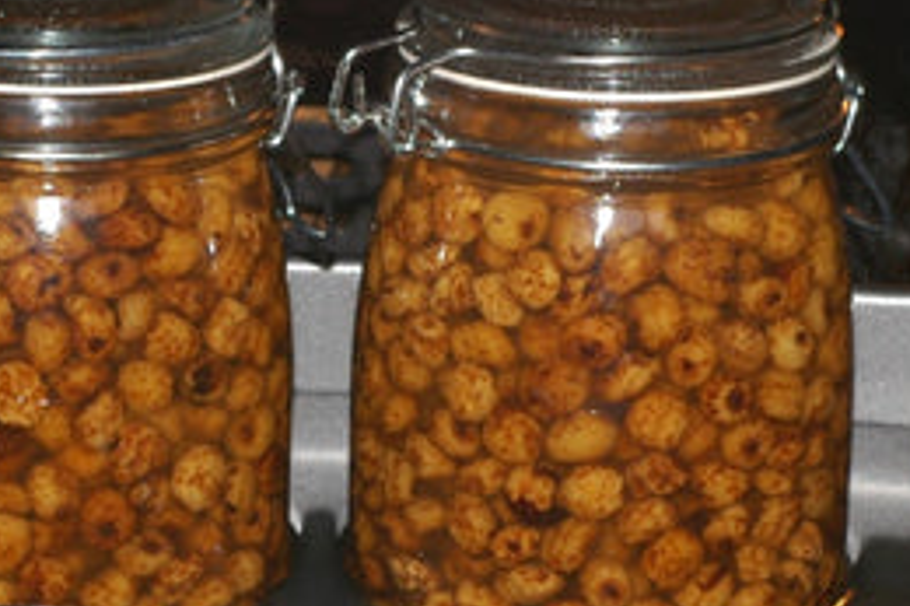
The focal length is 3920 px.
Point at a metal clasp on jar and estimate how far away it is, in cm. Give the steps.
Position in the image: (400, 99)
Edges: (337, 75), (449, 141)
Apparent span = sqrt((449 - 337)^2 + (141 - 75)^2) = 130 px
Real span ≈ 3.1 cm
Depth = focal length * real span / apparent span = 3920 * 3.1 / 130 = 93.5 cm
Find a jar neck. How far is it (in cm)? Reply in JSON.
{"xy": [47, 110], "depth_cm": 91.1}
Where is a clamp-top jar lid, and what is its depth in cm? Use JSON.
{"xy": [33, 47], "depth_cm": 90.4}
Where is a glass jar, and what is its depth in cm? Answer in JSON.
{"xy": [607, 295], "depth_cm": 90.8}
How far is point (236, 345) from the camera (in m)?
0.93
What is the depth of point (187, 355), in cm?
92.2
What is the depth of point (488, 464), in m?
0.92
